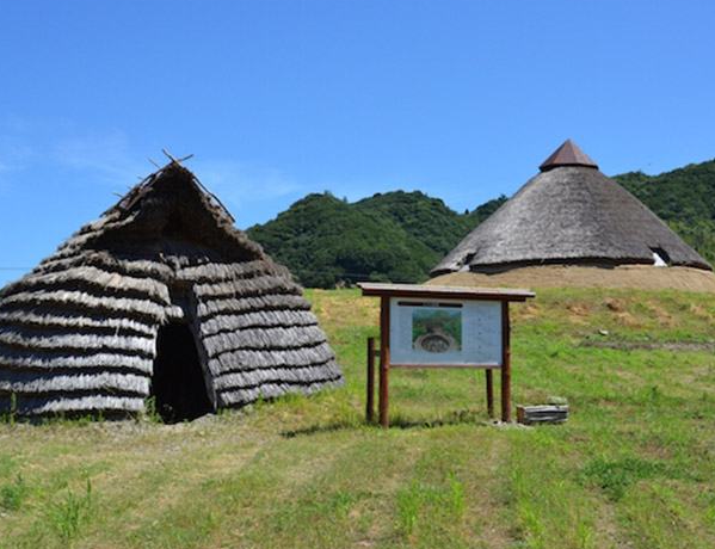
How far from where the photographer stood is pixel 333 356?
12607mm

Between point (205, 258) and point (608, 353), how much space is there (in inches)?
396

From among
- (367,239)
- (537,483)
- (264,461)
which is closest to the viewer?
(537,483)

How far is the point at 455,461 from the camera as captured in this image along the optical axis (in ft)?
25.0

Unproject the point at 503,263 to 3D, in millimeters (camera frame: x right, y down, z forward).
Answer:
(5932, -461, 30993)

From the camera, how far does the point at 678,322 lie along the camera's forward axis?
72.3ft

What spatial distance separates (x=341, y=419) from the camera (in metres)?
10.3

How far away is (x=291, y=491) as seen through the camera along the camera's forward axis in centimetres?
664

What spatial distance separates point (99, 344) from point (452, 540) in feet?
21.3

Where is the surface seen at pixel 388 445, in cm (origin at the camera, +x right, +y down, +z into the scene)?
(34, 189, 838)

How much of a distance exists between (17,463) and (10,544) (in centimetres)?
276

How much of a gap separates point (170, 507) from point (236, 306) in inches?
216

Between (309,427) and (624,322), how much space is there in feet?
46.5

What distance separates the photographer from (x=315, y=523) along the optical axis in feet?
18.8

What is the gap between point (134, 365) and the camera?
33.9 feet

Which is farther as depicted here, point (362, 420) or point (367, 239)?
point (367, 239)

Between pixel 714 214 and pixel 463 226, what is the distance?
19.3m

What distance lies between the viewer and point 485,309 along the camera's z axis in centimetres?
1031

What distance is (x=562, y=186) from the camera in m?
34.3

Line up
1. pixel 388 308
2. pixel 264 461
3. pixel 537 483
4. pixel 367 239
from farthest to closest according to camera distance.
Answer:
pixel 367 239
pixel 388 308
pixel 264 461
pixel 537 483

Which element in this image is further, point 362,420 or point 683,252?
point 683,252

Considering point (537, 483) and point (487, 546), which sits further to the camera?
point (537, 483)

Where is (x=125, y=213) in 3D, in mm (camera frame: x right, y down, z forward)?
(-3540, -939, 11604)
